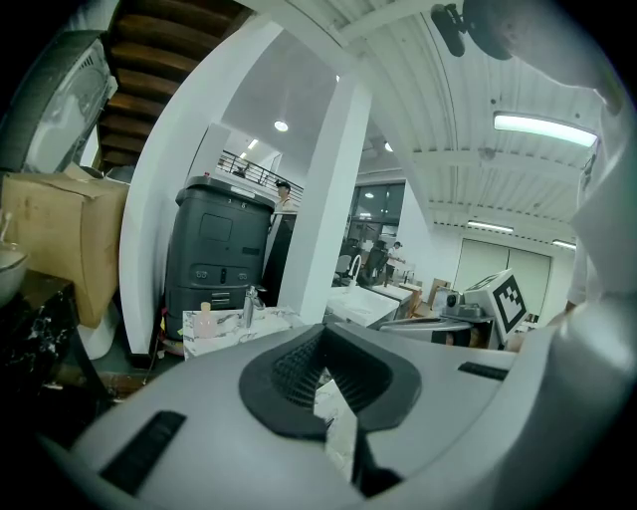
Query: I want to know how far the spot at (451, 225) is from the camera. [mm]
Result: 3802
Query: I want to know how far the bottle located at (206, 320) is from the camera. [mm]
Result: 400
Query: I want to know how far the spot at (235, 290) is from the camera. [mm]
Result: 803
